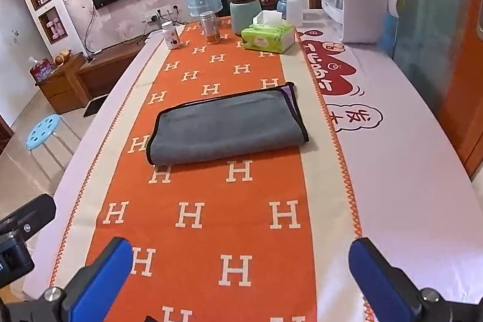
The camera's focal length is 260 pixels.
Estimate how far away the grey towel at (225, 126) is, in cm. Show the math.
True size ≈ 29.9 cm
Opposite edges: (148, 142), (299, 112)
Apparent size = √((299 - 148)² + (142 - 112)²) = 154 px
Depth = focal length × true size / apparent size = 260 × 29.9 / 154 = 50.5 cm
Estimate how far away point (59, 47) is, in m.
2.117
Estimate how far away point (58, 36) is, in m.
2.038
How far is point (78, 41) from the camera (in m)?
2.118
